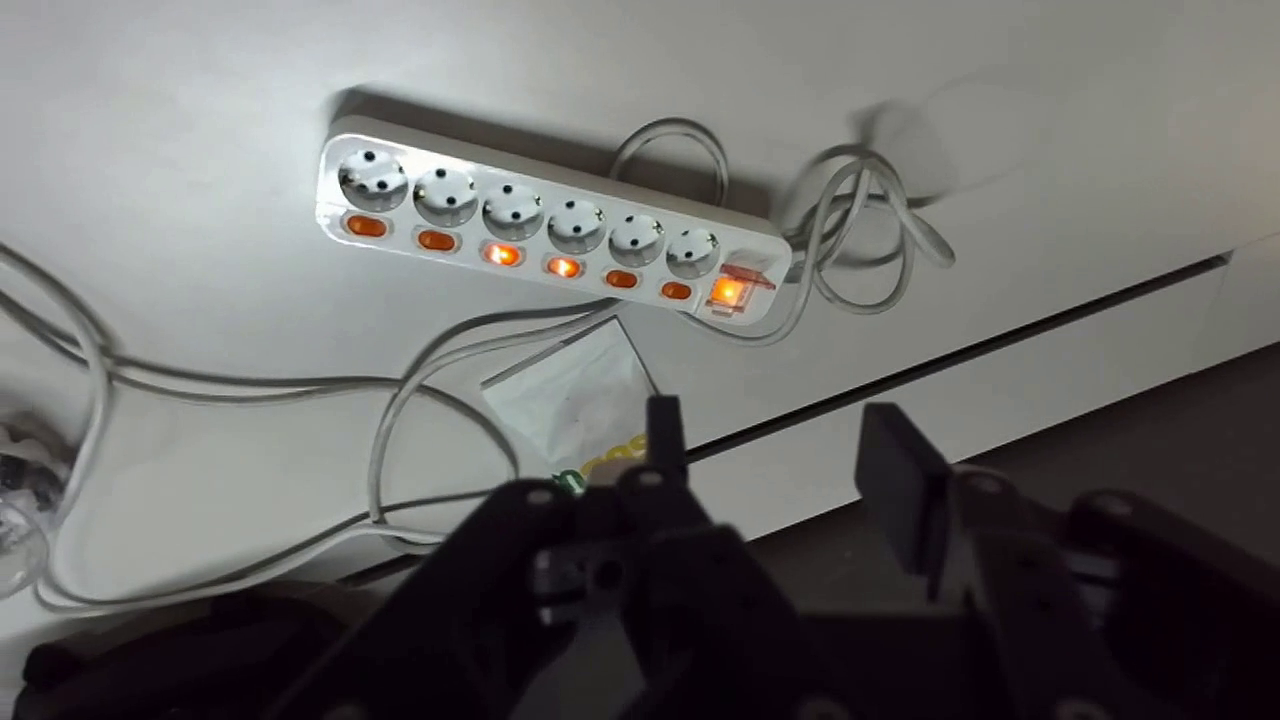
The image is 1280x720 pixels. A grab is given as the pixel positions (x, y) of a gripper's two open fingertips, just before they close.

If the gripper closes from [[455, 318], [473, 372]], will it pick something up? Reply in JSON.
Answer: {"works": false, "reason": "off_balance"}

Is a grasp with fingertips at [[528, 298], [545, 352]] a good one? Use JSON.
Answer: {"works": true}

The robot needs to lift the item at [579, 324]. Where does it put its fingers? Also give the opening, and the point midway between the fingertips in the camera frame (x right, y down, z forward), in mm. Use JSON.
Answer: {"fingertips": [[526, 300], [534, 353]], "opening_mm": 50, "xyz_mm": [-88, -28, 565]}

